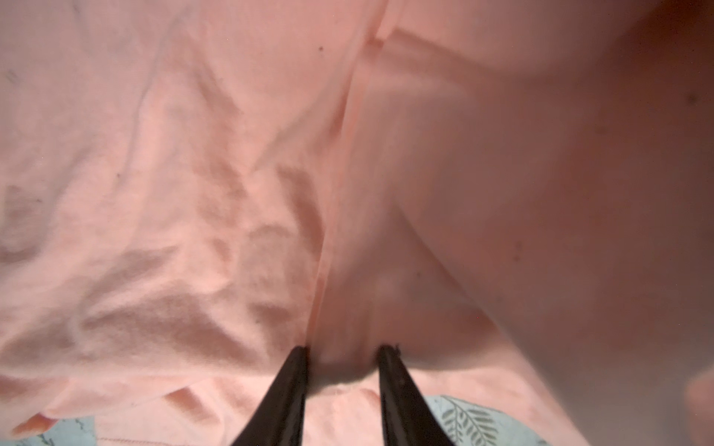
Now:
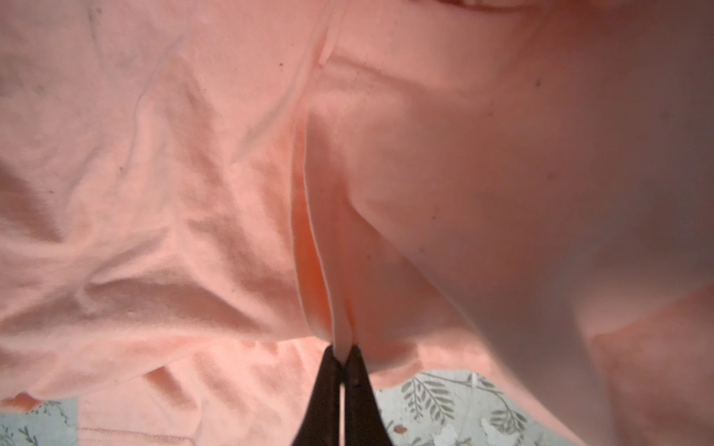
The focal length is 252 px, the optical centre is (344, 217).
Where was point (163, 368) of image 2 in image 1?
[182, 388]
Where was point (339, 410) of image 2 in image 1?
on the gripper
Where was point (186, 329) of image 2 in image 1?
[206, 363]
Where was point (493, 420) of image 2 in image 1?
out of view
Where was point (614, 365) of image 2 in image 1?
out of view
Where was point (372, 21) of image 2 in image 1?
out of view
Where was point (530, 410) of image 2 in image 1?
out of view
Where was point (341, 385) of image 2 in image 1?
on the gripper
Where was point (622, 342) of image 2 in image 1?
out of view
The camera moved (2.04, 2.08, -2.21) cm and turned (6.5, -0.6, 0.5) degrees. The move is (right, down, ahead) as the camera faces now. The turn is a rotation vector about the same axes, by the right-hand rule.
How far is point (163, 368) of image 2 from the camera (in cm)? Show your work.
In image 1: (182, 388)
Lens distortion: small, but non-square pixels can throw off triangulation
Depth ≈ 14.5 cm
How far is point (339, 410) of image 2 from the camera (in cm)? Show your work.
In image 1: it moves with the camera, so can't triangulate
Depth ≈ 6.4 cm
